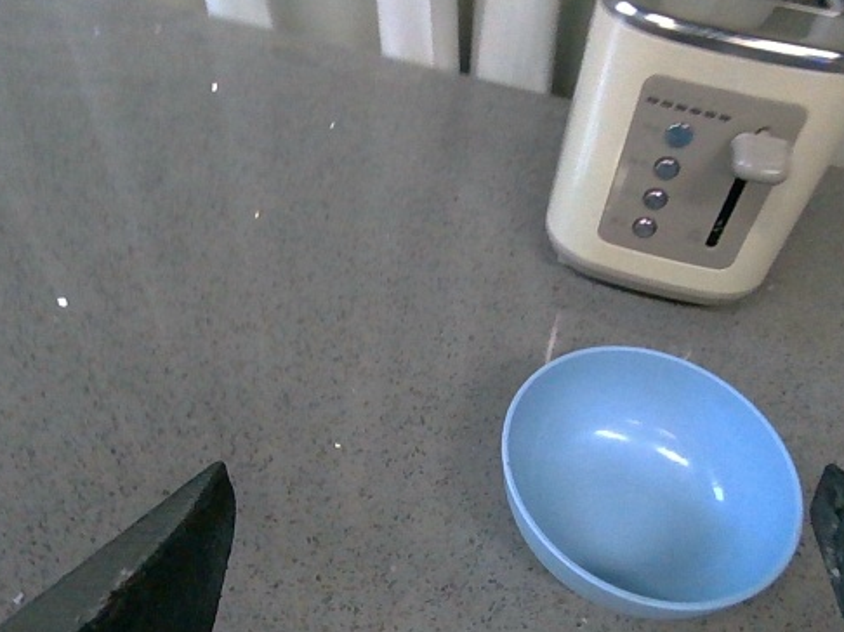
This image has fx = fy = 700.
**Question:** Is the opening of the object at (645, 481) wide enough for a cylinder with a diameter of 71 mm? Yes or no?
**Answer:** Yes.

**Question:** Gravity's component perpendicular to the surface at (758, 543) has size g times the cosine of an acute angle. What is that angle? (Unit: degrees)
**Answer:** About 67 deg.

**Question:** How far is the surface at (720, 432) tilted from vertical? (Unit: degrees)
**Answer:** About 20 deg.

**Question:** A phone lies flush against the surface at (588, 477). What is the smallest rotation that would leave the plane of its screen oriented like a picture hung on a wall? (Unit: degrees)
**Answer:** About 71 deg.

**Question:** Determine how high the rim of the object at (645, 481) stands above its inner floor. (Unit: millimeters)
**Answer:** About 53 mm.

